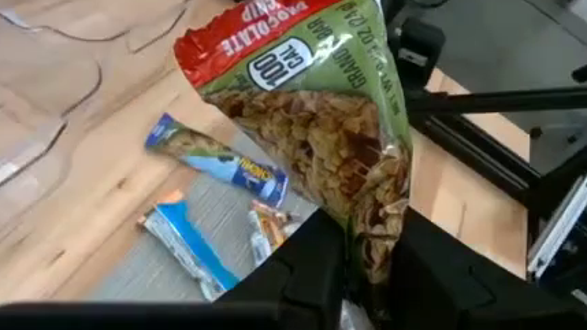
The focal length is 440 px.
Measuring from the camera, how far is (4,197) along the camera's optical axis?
0.346 meters

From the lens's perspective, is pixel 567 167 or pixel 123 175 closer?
pixel 123 175

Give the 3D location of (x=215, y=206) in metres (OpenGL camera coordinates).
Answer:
(-0.070, -0.037, -0.414)

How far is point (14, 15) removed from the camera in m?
0.445

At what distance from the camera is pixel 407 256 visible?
7.9cm

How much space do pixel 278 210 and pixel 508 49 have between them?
9.684ft

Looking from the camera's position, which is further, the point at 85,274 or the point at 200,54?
the point at 85,274

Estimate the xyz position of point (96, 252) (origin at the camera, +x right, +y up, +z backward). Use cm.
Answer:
(-15.0, -6.6, -35.2)

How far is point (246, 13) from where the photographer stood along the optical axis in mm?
97

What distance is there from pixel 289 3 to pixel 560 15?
4.089m

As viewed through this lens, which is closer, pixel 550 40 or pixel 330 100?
pixel 330 100

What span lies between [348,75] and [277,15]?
2.1 cm

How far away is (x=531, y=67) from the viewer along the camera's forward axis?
9.319 ft

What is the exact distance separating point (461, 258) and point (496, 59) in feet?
9.785

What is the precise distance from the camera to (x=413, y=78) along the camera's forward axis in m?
0.416

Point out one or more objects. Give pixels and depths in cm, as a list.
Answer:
- red-and-green granola bar (322, 126): 9.0 cm

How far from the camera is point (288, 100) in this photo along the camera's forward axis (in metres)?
0.092

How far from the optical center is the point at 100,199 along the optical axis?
0.377 meters
